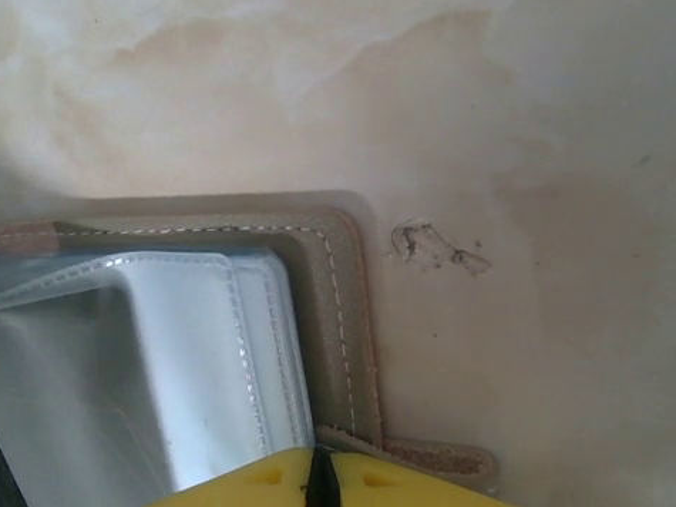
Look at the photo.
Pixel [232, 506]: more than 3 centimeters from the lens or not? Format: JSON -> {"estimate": true}
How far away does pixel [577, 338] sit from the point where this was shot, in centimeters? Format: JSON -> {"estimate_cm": 7.8}
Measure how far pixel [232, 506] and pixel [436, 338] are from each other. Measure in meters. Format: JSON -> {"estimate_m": 0.038}
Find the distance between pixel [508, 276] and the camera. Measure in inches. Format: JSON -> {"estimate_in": 3.1}
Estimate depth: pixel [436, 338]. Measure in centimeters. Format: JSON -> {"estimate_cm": 8.6}
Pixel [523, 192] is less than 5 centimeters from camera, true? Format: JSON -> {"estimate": false}
